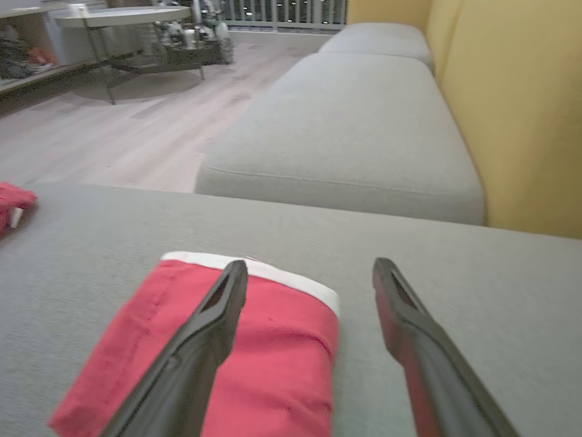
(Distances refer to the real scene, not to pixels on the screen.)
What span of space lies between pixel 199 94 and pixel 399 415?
7.660 feet

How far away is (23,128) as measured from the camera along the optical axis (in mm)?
1791

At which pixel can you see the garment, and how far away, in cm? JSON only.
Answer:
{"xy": [278, 363], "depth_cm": 19.3}

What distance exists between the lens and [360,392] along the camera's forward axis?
0.711 feet

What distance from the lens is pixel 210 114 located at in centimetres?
189.8

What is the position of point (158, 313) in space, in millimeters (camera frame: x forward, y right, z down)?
(213, -91, 65)

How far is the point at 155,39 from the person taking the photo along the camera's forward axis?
9.715 feet

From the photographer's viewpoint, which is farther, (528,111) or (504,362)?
(528,111)

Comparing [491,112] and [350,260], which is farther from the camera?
[491,112]

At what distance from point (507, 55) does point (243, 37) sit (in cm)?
380.7

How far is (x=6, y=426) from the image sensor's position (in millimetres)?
210

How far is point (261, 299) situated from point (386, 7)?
2828 millimetres

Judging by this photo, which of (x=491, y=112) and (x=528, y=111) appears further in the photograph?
(x=491, y=112)

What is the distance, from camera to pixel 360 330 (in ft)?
0.842

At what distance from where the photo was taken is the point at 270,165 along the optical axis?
1.973 ft

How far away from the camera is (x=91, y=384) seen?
0.557ft

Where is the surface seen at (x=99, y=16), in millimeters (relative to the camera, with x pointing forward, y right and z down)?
(1855, -1084, -1141)

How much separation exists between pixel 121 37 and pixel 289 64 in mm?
1555
